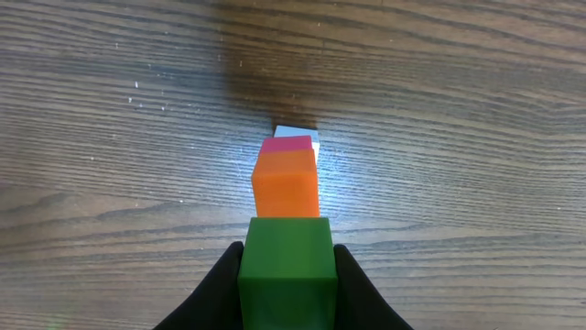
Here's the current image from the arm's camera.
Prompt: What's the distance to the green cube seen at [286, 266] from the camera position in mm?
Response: 80

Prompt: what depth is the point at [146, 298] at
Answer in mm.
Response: 247

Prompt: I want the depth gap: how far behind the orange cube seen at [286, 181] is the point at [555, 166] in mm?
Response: 77

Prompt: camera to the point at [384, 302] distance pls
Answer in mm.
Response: 64

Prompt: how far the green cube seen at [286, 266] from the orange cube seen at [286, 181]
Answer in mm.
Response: 45

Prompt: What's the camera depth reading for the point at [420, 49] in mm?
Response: 172

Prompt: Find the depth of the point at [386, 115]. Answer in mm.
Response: 187

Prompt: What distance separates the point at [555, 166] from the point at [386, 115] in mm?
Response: 120

